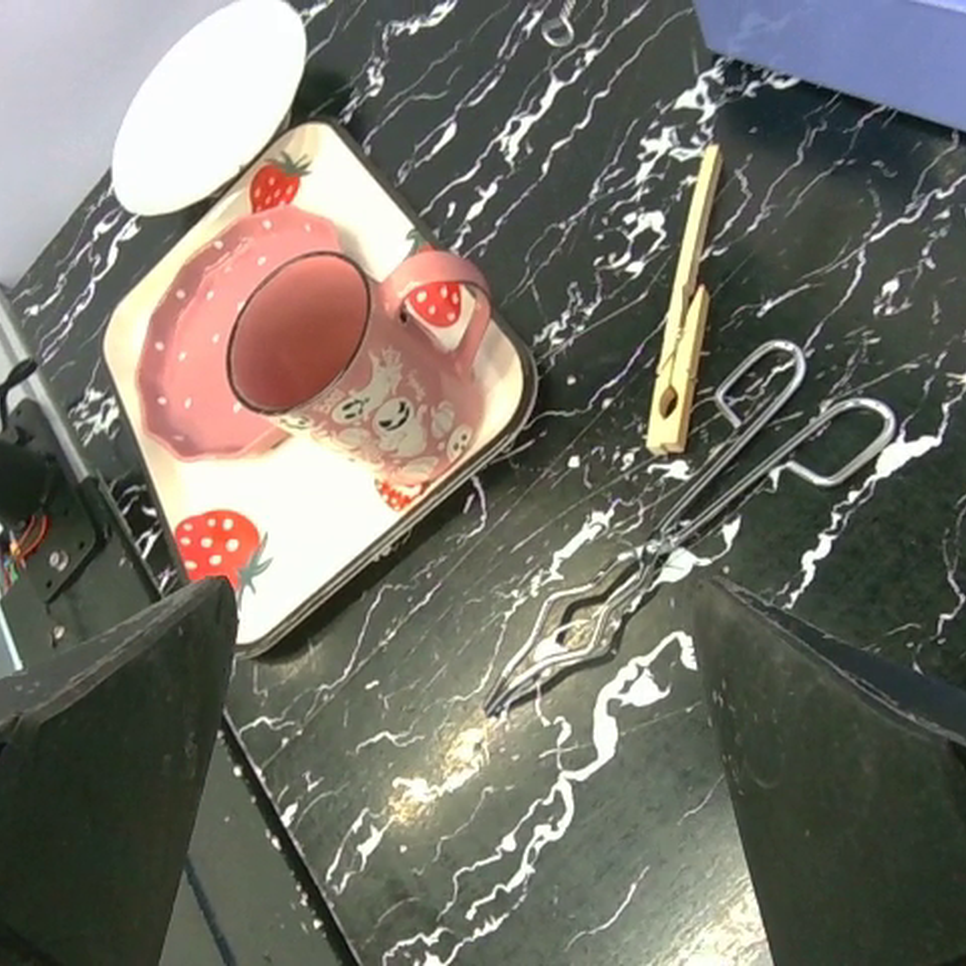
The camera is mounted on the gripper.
For someone opposite the camera, to bring the wooden clamp at (689,302) closer to the cup at (353,391), should I say move it to your right or left?
[1] right
[2] left
1
Which border of the frame, right or left, lies furthest from the wooden clamp at (689,302)?
[1] right
[2] left
2
Which sideways error, right or left from the camera's view, does the cup at (353,391) have when the gripper is the reference?
[1] right
[2] left
2
